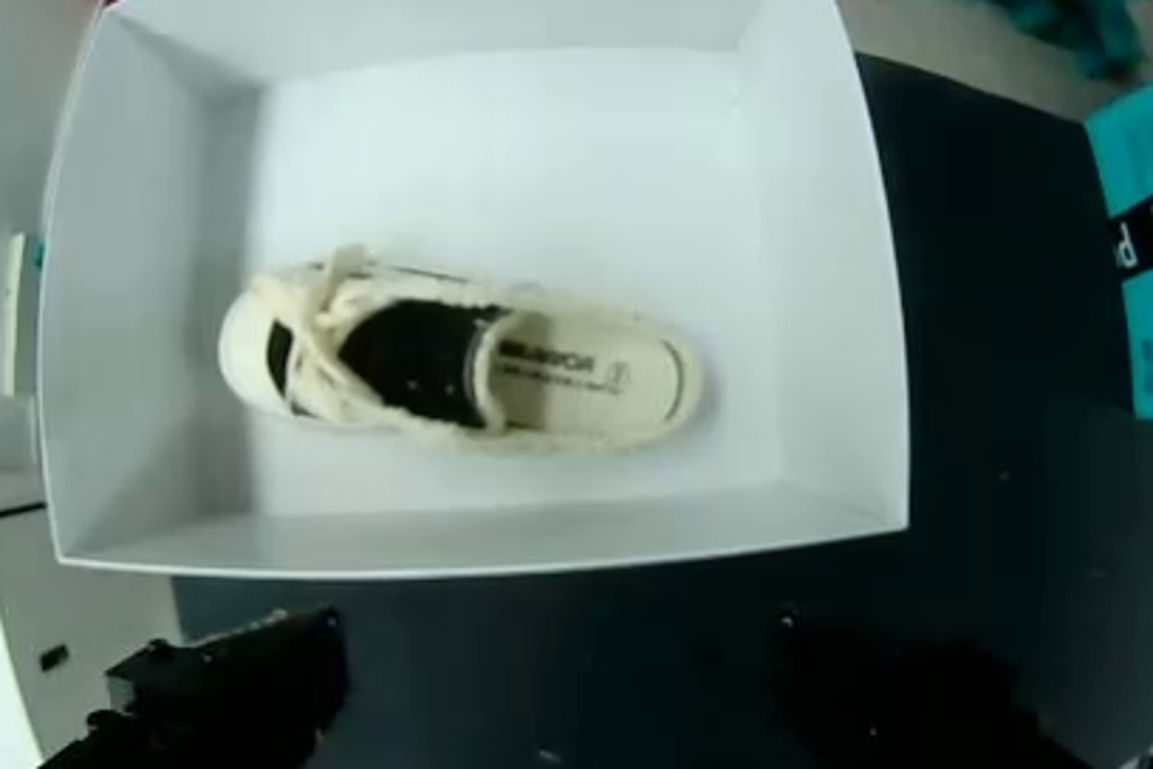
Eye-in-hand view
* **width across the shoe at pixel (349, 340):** 0.074 meters
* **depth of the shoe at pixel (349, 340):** 0.276 meters
